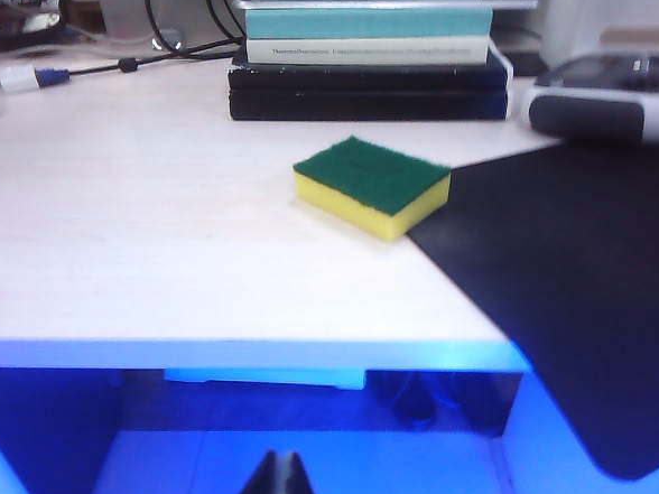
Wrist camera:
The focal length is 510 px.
**Using depth, how far is the black mat located at (569, 278) from the sponge located at (373, 187), in cm?**
distance from the black mat located at (569, 278) to the sponge located at (373, 187) is roughly 14 centimetres

**How far does the camera sit from the black mat located at (569, 278), in cm?**
Seen from the camera, the black mat located at (569, 278) lies at a depth of 32 centimetres.

**Which sits in front relative to the camera, the surface at (298, 103) or the worktop located at (133, 244)?**
The nearer to the camera, of the surface at (298, 103) and the worktop located at (133, 244), is the worktop located at (133, 244).

**Where along the depth axis is the sponge located at (373, 187), counting from the camera, in cm?**
From the lens, the sponge located at (373, 187) is about 37 centimetres away.

**depth of the surface at (250, 309)
Give it in cm.**
From where the picture was taken, the surface at (250, 309) is about 31 centimetres away.

**Is it the surface at (512, 194) or the surface at (627, 63) that's closer to the camera?**
Of the surface at (512, 194) and the surface at (627, 63), the one in front from the camera's view is the surface at (512, 194).

**What's the distance from my viewpoint to the surface at (58, 310), in cm?**
The camera is separated from the surface at (58, 310) by 31 centimetres.

